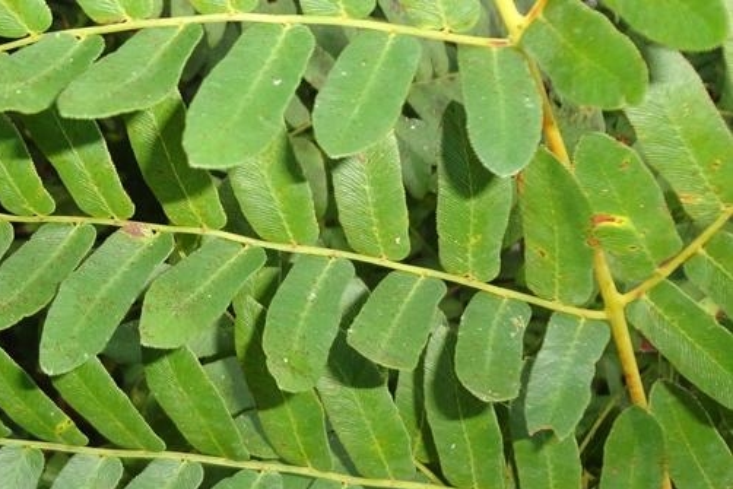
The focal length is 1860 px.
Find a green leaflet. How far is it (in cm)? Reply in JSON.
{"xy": [469, 206], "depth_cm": 44.8}
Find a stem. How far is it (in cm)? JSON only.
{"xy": [238, 463], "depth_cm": 47.3}
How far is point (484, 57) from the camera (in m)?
0.420
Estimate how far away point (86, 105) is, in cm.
40.1
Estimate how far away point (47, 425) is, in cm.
47.4
